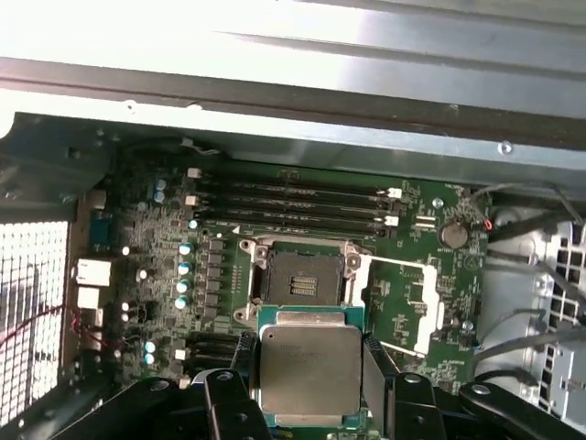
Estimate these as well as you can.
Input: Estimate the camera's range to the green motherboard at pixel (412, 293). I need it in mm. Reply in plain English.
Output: Somewhere near 288 millimetres.
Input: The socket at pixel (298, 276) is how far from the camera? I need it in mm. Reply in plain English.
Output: It's roughly 283 millimetres from the lens.
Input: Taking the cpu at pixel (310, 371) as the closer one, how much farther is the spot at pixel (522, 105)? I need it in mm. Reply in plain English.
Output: 158 millimetres, approximately.
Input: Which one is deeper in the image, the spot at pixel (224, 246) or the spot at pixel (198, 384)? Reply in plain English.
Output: It would be the spot at pixel (224, 246).
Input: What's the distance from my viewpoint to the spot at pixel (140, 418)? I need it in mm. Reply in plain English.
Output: Maybe 89 millimetres.
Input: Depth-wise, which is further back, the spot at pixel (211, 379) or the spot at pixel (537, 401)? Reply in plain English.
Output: Looks like the spot at pixel (537, 401).
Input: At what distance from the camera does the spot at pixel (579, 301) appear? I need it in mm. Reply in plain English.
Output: Somewhere near 265 millimetres.
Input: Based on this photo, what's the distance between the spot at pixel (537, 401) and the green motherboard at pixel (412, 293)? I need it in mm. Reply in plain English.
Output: They're about 144 millimetres apart.
